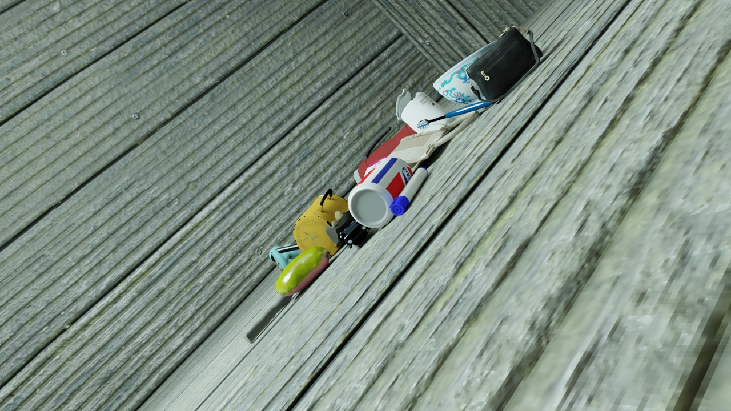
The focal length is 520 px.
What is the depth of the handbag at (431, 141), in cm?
96.6
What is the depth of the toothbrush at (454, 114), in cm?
93.6
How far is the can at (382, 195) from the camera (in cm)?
79.4
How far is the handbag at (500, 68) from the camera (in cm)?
83.5
